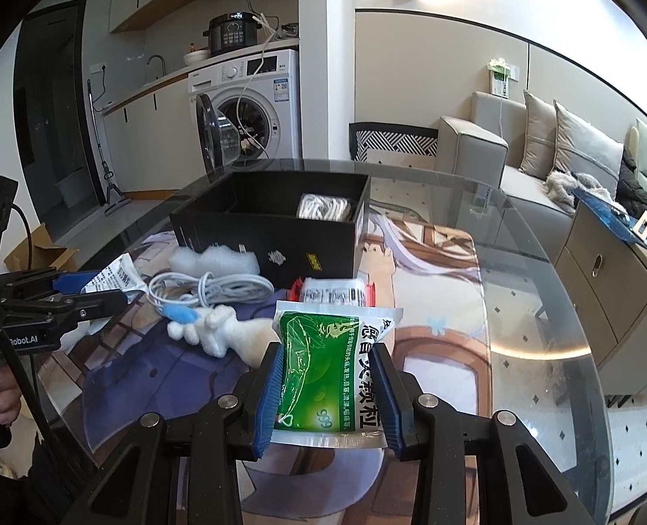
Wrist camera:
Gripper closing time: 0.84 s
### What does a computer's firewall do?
Filters network traffic to block unwanted connections.

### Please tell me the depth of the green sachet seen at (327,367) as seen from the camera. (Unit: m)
About 0.107 metres.

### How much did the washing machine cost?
The photo doesn't show what the washing machine cost, so I can't tell.

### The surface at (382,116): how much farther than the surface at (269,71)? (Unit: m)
Estimated 0.496 metres.

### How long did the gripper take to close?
The gripper took 0.84 s to close.

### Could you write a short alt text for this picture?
A two-fingered gripper holds a green and white packet above a cluttered glass table in a home.

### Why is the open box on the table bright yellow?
It's black, not yellow.

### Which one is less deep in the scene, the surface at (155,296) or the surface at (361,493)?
The surface at (361,493), by the look of it.

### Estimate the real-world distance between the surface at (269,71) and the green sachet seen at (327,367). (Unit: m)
Roughly 1.256 metres.

